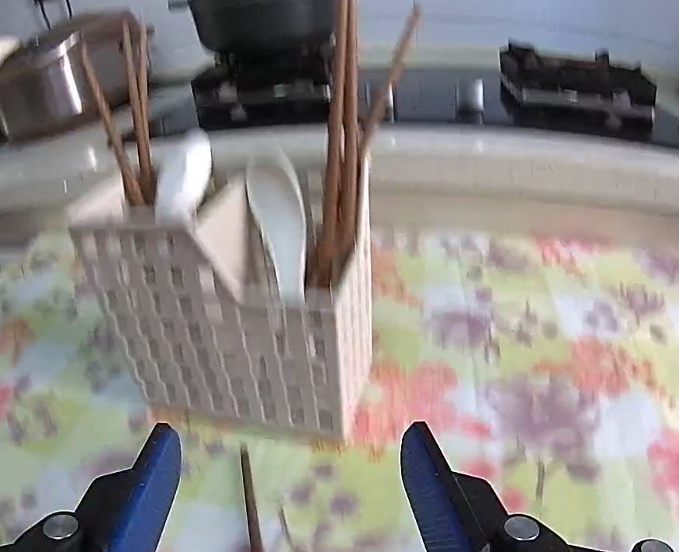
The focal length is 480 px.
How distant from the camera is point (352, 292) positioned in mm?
242

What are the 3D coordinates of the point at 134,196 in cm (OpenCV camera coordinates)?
(-12.2, -5.0, 26.7)

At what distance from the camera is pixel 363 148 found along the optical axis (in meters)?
0.246

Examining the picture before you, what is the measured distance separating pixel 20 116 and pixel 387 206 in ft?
2.310

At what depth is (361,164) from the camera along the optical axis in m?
0.246

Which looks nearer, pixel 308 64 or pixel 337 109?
pixel 337 109

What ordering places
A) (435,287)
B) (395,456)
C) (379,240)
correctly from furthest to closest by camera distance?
(379,240) → (435,287) → (395,456)

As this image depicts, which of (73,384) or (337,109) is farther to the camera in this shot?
(73,384)

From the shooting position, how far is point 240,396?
0.265 m

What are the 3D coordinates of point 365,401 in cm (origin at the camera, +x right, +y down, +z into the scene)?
(1.7, 8.1, 30.4)

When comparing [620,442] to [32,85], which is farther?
[32,85]

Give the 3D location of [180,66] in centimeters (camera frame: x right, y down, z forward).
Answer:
(-36.0, -50.2, 101.1)

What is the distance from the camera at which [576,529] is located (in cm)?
20.8

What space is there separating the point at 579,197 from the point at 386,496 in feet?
1.104

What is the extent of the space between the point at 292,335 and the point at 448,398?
5.09 inches

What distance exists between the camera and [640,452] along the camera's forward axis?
243 millimetres

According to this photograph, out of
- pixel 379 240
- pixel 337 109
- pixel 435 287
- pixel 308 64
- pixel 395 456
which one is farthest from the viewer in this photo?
pixel 308 64

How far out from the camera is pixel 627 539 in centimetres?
19.7

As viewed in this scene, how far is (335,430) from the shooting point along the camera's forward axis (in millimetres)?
262

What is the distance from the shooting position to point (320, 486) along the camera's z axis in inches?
9.81

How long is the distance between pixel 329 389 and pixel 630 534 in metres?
0.191

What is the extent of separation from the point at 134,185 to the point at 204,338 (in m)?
0.105

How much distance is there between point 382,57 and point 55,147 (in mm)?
641
